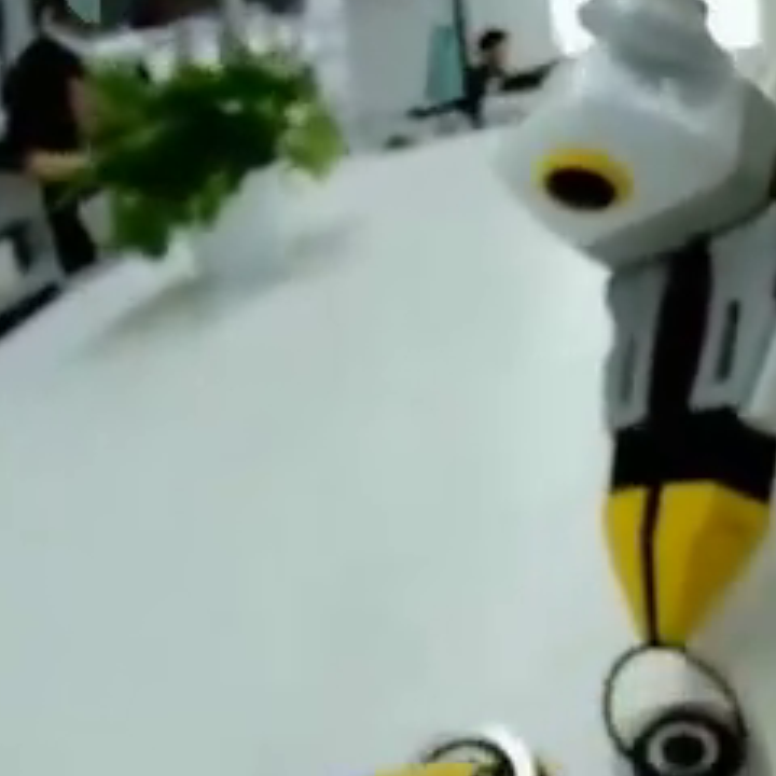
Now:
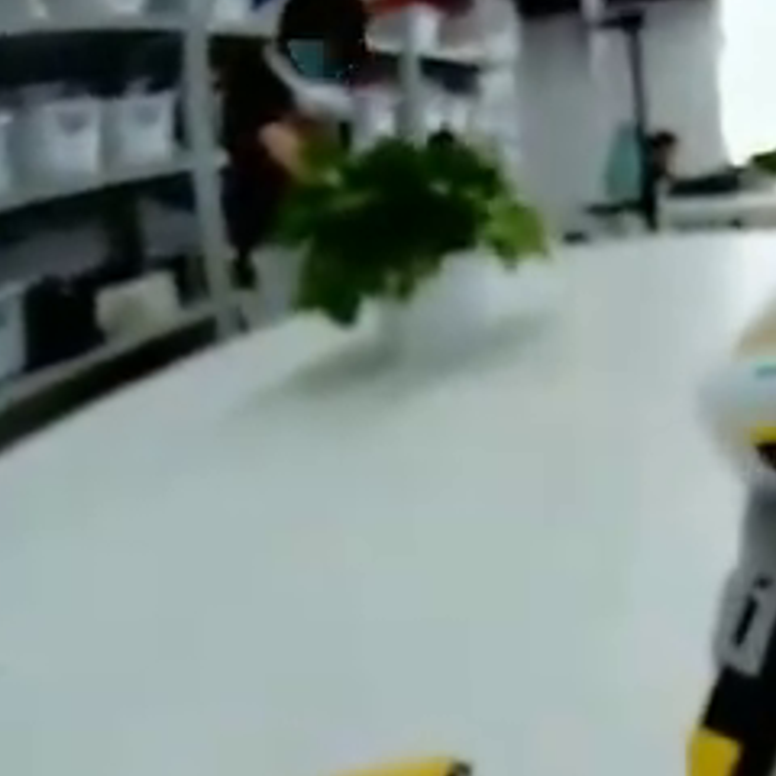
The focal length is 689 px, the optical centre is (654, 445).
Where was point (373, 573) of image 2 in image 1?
[174, 495]
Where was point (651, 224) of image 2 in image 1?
[476, 121]
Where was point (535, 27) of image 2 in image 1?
out of view
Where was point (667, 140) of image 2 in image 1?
[498, 38]
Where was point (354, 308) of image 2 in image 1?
[164, 241]
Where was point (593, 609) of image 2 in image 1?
[367, 496]
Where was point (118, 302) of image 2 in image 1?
out of view
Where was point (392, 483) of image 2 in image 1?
[197, 405]
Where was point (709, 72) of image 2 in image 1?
out of view
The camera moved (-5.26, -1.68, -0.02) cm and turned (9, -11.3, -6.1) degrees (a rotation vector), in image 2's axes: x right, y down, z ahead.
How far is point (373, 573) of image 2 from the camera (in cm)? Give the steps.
Match in image 1: (174, 495)
Lens distortion: too large to triangulate
Depth by eye ≈ 37.8 cm
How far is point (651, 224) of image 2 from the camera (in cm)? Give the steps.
Match in image 1: (476, 121)
Lens distortion: too large to triangulate
Depth by eye ≈ 206.7 cm
